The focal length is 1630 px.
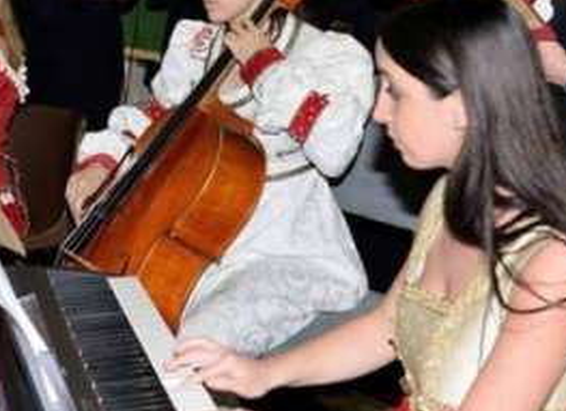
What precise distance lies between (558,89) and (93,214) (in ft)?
3.31

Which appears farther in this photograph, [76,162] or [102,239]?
[76,162]

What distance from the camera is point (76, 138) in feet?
13.7

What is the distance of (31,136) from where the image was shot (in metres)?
4.28

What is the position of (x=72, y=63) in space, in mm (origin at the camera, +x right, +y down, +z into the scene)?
(-618, -416, 4738)

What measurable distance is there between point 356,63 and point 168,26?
131cm

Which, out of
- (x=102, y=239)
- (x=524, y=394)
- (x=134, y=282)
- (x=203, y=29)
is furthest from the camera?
(x=203, y=29)

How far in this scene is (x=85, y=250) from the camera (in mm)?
3289

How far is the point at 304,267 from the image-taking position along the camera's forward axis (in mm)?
3463

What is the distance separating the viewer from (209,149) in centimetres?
328

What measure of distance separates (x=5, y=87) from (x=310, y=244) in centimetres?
105

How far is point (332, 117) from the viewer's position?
11.2ft

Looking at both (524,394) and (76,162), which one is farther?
(76,162)

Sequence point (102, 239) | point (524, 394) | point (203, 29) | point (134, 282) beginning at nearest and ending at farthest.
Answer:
point (524, 394) → point (134, 282) → point (102, 239) → point (203, 29)

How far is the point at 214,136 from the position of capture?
10.8ft

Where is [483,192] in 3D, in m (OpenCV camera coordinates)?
(0.25, -0.02, 2.06)

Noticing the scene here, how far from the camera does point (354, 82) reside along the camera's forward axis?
349 cm

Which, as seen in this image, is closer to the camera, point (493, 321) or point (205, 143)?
point (493, 321)

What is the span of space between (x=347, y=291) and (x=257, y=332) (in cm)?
27

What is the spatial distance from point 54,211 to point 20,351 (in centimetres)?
221

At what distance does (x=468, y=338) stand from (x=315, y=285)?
1.31 meters

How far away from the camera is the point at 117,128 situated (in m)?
3.86

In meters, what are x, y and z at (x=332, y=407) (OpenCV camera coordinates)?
(0.13, 0.52, 4.19)
